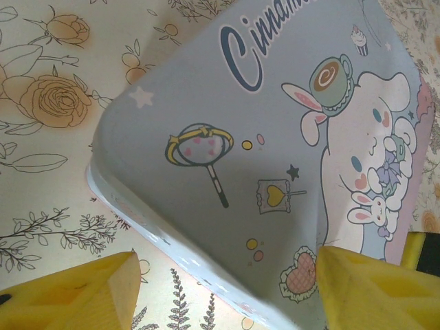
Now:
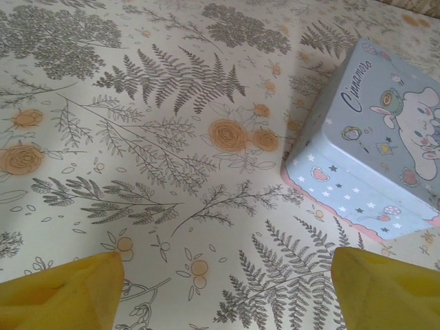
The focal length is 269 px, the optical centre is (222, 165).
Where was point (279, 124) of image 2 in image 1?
[107, 69]
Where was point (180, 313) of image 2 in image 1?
out of view
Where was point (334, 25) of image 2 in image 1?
out of view
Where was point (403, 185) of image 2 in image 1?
[281, 301]
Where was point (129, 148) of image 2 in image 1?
out of view
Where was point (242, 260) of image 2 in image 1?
out of view
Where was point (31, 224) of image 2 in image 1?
out of view
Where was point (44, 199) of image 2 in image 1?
out of view
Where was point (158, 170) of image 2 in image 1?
out of view
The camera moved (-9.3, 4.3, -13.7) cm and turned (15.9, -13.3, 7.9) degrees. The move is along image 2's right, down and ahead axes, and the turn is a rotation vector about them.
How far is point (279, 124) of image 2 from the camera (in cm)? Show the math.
In image 1: (107, 69)
Lens distortion: small
With the camera's turn undone = (107, 69) rotated by (-15.9, 13.3, -7.9) degrees = (173, 162)
Disparity in x = 173 - 279 = -106 px
Pixels from centre = 173 - 222 = -49 px
Depth = (focal length × move right - pixels from centre × move ahead) / disparity = (269 × (-9.3) - (-49) × (-13.7)) / (-106) = (-2501.7 - 671.3) / (-106) = -3173 / (-106) = 29.9 cm
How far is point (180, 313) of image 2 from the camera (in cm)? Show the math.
In image 1: out of view, so can't triangulate
Depth by eye ≈ 18.4 cm
